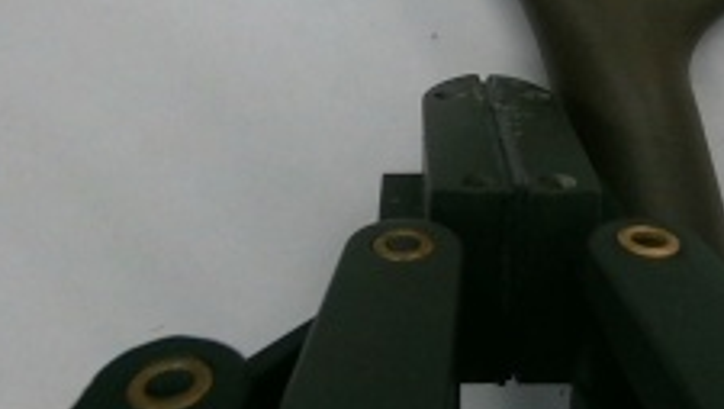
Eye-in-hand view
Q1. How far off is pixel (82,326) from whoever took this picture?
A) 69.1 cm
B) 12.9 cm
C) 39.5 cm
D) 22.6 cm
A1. B) 12.9 cm

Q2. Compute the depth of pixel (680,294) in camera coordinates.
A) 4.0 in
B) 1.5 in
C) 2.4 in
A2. C) 2.4 in

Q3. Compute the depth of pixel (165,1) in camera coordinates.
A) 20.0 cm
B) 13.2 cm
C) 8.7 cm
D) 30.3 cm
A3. B) 13.2 cm

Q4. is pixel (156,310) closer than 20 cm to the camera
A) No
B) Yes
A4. B) Yes

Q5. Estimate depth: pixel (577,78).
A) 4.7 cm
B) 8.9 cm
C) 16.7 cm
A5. B) 8.9 cm

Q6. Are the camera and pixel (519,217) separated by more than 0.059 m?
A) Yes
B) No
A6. A) Yes

